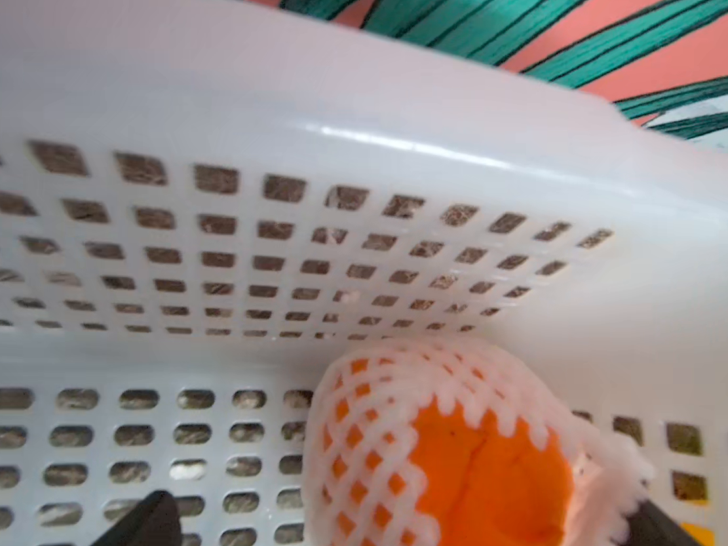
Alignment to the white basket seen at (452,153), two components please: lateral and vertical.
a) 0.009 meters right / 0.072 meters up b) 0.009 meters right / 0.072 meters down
a
